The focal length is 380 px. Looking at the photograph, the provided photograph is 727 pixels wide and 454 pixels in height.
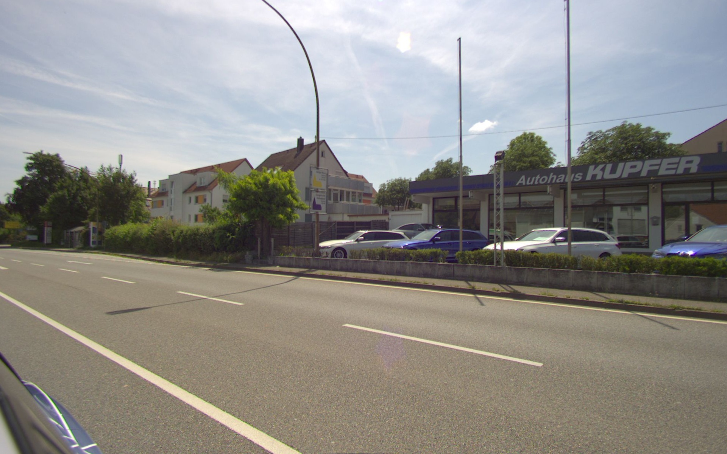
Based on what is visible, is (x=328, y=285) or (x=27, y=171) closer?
(x=328, y=285)

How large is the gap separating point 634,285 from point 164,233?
83.1ft

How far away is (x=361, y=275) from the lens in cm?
1221

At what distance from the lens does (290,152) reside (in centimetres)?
4633

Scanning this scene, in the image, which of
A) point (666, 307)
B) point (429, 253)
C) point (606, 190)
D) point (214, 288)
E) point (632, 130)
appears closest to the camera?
point (666, 307)

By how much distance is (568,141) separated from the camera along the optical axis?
377 inches

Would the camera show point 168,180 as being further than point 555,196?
Yes

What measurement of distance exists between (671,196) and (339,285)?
1625 cm

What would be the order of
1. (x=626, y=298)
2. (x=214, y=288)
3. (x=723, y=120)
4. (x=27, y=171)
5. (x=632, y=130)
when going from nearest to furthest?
1. (x=626, y=298)
2. (x=214, y=288)
3. (x=632, y=130)
4. (x=723, y=120)
5. (x=27, y=171)

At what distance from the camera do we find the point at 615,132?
1503 inches

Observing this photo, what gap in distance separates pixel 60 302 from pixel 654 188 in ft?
69.3

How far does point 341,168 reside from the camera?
44587 mm

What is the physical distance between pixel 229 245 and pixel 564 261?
15055 mm

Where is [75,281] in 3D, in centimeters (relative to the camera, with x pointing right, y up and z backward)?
(-952, -183, -1276)

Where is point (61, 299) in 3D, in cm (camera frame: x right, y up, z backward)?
(-716, -172, -912)

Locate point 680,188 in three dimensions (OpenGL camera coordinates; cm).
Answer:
(1464, 166, -1715)

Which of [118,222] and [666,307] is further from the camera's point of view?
[118,222]

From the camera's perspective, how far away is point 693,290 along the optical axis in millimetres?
7429

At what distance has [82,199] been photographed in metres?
51.2

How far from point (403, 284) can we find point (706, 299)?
624 cm

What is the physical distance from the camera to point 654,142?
115ft

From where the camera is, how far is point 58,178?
2452 inches

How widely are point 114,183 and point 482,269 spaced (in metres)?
46.3
